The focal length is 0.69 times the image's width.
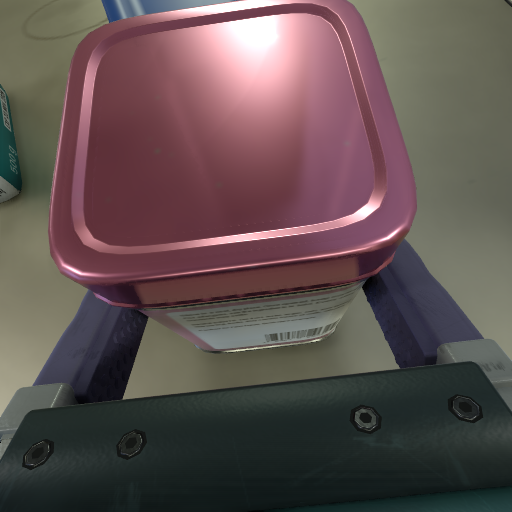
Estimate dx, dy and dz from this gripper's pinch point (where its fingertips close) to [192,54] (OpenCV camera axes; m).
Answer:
(-0.012, -0.030, -0.078)

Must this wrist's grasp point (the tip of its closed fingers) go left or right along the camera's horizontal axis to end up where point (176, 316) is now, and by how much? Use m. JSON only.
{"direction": "left", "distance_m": 0.019}

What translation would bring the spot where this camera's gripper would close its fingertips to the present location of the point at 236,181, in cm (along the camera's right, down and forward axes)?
(-0.1, 0.5, -9.3)

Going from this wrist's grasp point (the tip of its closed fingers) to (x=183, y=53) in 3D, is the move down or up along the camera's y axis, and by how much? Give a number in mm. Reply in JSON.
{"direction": "up", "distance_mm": 30}

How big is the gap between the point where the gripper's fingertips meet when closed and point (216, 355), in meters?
0.089

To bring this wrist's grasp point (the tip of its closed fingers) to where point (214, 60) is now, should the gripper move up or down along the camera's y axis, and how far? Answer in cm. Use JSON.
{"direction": "up", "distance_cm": 2.8}

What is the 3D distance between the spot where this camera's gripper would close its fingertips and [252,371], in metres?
0.092

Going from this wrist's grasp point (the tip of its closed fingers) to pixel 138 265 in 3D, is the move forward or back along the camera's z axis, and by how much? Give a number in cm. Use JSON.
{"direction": "back", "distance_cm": 9.9}

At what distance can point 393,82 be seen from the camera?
27.0 centimetres

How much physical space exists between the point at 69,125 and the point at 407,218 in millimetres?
77

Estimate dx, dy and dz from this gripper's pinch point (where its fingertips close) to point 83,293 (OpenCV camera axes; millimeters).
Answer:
(-106, 44, 60)

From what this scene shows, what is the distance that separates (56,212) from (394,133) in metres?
0.072

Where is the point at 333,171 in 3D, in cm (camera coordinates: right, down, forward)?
(1.6, -1.7, 7.3)

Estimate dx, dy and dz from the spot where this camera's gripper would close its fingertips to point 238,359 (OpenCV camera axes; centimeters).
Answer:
(-0.7, 8.0, 3.7)

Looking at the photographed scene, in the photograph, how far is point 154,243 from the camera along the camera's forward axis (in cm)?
7.0

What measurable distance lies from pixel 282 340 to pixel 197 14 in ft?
0.402

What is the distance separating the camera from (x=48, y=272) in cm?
23.5

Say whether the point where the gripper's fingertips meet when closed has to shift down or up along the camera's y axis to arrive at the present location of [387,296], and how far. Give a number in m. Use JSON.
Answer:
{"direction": "down", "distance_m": 0.031}

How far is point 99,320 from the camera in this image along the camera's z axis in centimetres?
9.9

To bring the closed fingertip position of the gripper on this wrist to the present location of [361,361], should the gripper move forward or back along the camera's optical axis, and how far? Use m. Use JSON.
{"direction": "forward", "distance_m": 0.031}
